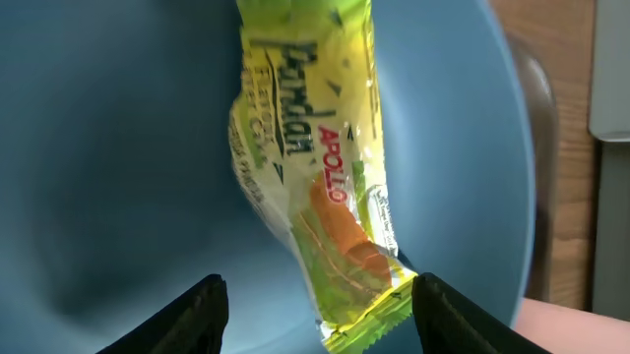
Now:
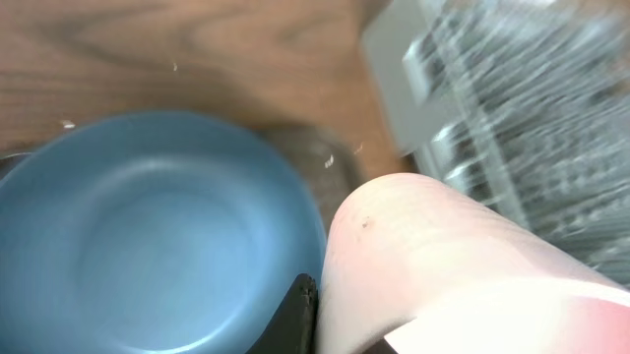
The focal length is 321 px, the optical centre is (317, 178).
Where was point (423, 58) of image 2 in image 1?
out of view
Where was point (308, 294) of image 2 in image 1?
on the gripper
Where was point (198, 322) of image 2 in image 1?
[244, 312]
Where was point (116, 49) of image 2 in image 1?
out of view
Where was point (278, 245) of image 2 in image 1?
[416, 221]
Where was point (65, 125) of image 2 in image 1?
out of view
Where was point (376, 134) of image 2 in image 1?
[579, 89]
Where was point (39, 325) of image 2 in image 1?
out of view
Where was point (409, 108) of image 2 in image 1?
out of view
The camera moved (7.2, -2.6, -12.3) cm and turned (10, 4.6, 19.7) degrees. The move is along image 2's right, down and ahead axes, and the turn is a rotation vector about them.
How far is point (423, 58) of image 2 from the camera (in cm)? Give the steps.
In image 1: out of view, so can't triangulate
Estimated depth ≈ 32.4 cm
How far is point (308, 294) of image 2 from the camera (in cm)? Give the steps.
In image 1: it moves with the camera, so can't triangulate
Estimated depth ≈ 7.8 cm
